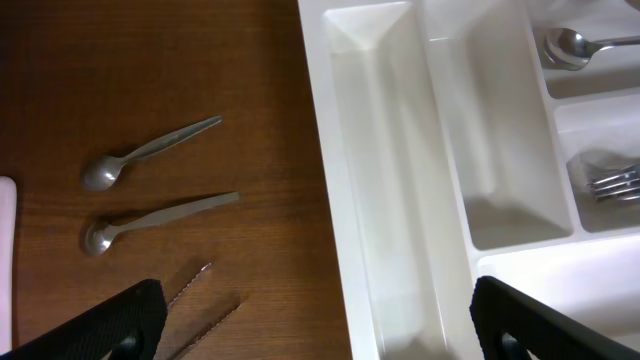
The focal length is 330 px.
Gripper needs to go left or right to reach the fork?
Answer:
Right
How far is the spoon at column 101, row 173 from my fingertips? A rough figure will do.
Answer:
About 0.26 m
how far forward must the claw go to be level with the fork
A rough figure will do.
Answer:
About 0.18 m
